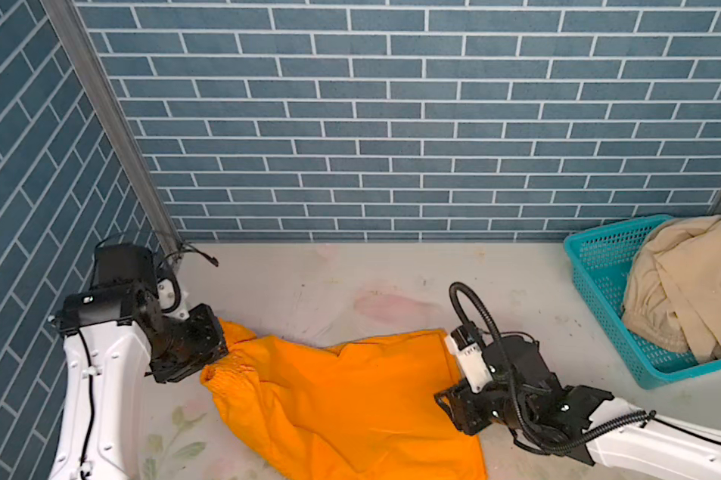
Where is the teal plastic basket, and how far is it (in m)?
(600, 257), 1.167 m
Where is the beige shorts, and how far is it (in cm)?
(689, 281), 102.3 cm
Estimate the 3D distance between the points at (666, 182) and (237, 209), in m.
0.920
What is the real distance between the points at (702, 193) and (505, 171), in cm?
43.4
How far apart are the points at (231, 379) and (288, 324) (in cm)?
36.9
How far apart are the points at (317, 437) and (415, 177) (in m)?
0.559
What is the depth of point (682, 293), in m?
1.019
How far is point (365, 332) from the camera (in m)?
1.104
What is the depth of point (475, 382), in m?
0.769
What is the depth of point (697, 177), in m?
1.156
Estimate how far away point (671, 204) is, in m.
1.210
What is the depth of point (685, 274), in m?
1.026
